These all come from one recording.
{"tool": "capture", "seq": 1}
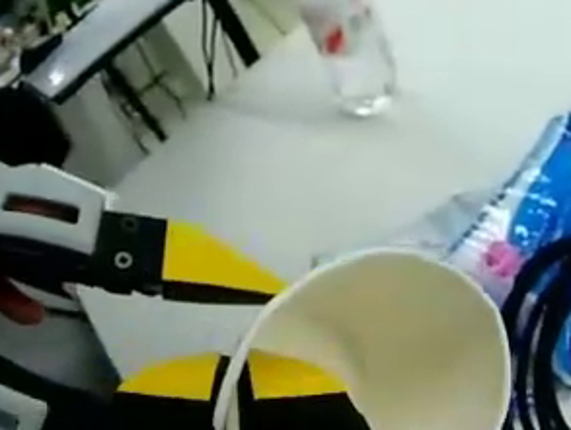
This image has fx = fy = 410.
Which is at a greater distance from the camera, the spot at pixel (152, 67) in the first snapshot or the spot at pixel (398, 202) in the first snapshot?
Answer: spot at pixel (152, 67) in the first snapshot
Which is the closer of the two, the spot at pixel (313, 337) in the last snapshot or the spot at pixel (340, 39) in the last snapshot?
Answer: spot at pixel (313, 337) in the last snapshot
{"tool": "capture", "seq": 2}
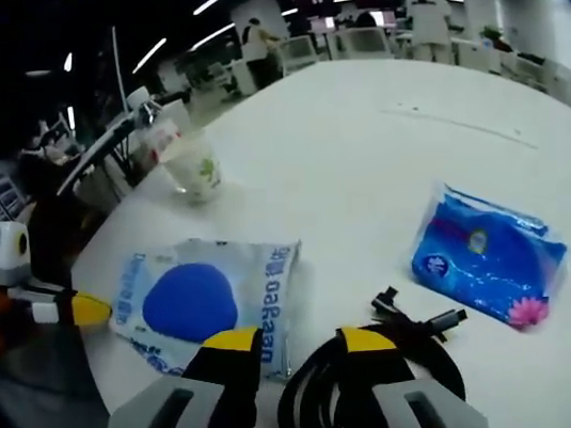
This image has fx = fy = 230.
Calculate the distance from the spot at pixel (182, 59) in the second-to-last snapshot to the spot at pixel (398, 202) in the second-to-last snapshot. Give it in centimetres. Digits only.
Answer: 174.8
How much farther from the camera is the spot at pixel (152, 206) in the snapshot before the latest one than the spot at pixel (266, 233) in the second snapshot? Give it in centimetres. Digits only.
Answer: 17.8
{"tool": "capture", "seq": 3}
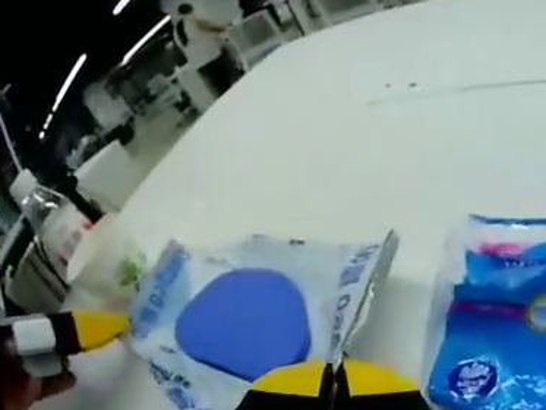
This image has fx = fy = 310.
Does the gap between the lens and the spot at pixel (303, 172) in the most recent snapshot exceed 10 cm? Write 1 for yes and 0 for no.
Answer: 1
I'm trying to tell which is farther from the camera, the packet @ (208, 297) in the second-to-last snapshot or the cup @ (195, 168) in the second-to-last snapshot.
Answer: cup
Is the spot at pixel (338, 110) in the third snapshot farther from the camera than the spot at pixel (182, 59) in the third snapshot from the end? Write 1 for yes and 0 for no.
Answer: 0
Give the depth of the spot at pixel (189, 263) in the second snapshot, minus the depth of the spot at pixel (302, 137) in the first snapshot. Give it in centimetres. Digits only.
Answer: -16.3
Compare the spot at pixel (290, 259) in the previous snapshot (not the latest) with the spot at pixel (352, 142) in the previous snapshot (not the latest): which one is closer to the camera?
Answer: spot at pixel (290, 259) in the previous snapshot (not the latest)
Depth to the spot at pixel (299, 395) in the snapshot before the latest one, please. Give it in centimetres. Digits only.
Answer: 10.6
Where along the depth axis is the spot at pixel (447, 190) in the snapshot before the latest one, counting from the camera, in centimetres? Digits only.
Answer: 18.5
